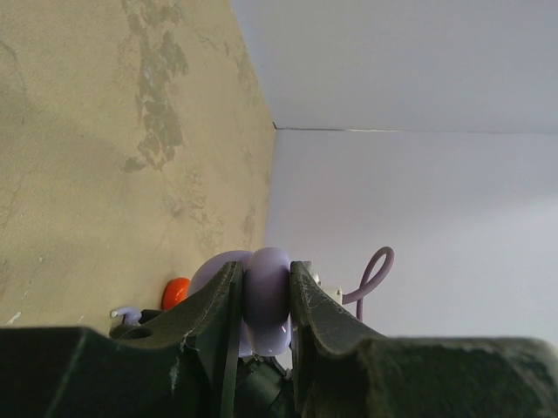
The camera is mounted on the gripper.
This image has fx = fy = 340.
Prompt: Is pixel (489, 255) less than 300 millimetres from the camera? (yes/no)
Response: No

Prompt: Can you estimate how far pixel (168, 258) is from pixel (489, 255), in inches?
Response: About 29.8 inches

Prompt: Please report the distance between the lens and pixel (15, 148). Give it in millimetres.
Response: About 194 millimetres

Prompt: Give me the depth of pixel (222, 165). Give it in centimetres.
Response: About 53.4 centimetres

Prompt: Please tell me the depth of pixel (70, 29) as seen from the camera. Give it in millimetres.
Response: About 227 millimetres

